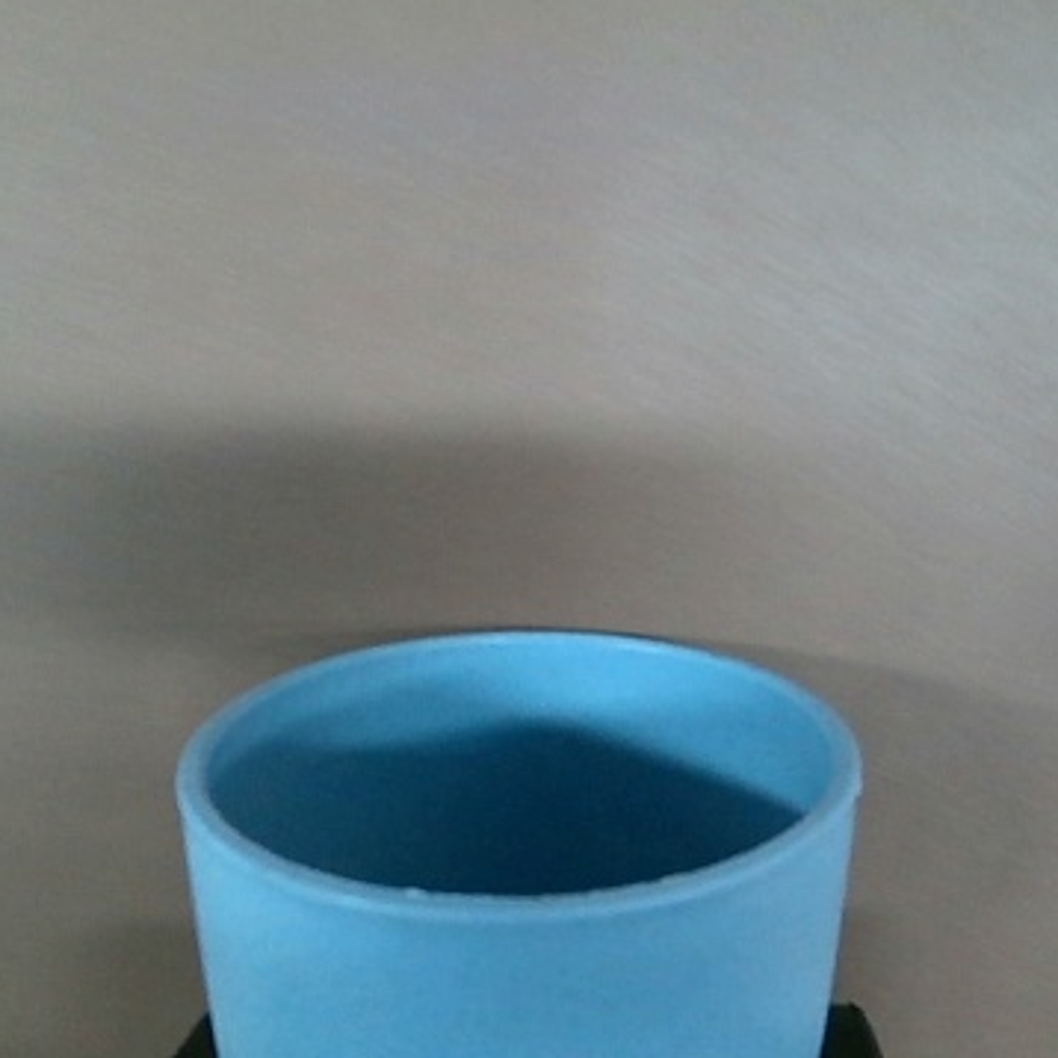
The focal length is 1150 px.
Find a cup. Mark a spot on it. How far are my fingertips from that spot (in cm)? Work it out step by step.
Where the fingertips would meet: pixel (535, 1053), depth ≈ 16.4 cm
Cup: pixel (521, 876), depth ≈ 17.4 cm
Ahead = object depth - fingertip depth = 17.4 - 16.4 = 1.0 cm
Right of the fingertips ≈ -0.3 cm
Down from the fingertips ≈ -2.3 cm
Distance = √(ahead² + right² + down²) = √(1.0² + (-0.3)² + (-2.3)²) = 2.5 cm
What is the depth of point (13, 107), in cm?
16.1
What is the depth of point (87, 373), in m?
0.168
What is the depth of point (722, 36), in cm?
15.5
